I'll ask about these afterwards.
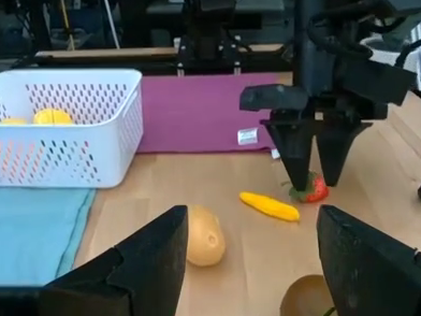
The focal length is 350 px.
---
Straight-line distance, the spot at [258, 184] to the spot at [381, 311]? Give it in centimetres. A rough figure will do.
About 32 centimeters.

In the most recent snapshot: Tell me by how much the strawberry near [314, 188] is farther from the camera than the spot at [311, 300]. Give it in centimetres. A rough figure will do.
About 13 centimeters.

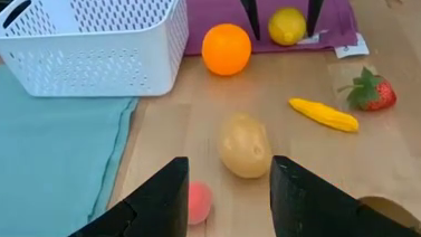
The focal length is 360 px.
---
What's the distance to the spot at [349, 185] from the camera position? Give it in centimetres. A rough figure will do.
About 28 centimeters.

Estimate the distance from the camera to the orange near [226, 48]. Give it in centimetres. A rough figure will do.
About 37 centimeters.

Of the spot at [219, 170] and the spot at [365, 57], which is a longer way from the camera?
The spot at [365, 57].

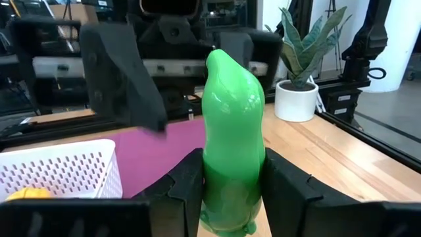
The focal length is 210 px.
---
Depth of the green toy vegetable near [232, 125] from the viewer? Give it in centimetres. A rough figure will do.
About 8 centimeters.

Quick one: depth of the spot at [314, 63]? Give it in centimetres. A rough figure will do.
About 43 centimeters.

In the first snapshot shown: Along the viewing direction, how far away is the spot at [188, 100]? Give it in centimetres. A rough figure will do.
About 55 centimeters.

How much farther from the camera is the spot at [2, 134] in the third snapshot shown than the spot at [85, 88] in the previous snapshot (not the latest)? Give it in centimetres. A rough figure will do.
10 centimeters.

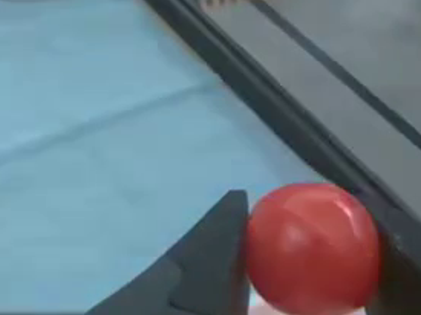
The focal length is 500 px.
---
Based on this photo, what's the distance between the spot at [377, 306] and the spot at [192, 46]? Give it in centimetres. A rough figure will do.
About 32 centimeters.

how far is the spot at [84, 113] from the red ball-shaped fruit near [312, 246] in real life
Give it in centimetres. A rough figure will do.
About 26 centimeters.

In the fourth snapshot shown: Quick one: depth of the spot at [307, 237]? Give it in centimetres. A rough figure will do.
About 9 centimeters.

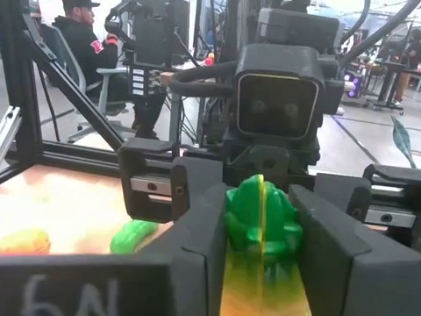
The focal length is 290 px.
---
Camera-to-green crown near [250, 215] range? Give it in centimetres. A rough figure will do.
About 9 centimeters.

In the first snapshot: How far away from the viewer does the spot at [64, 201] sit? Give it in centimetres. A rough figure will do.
About 36 centimeters.

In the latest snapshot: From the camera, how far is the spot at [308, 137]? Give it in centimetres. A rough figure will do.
About 17 centimeters.

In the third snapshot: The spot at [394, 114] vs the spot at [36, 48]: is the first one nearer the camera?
No.

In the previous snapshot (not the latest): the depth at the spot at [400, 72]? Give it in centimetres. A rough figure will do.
About 199 centimeters.

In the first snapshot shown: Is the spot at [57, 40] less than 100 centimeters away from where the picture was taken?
No.

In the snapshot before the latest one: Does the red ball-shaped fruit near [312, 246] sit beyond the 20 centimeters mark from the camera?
No.

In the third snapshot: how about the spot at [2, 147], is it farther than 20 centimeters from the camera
Yes.

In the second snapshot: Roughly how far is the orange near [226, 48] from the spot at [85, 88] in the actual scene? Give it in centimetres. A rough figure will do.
About 15 centimeters.

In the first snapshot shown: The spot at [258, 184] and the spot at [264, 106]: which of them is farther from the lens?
The spot at [258, 184].

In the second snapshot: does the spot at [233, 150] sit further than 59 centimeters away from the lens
No.

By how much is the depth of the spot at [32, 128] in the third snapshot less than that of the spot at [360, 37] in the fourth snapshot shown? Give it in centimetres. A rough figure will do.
159 centimeters.

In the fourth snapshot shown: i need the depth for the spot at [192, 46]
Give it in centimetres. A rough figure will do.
About 38 centimeters.

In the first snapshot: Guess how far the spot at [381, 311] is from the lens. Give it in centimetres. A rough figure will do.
About 7 centimeters.

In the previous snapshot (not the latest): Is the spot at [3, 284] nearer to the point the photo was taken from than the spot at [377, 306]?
No.

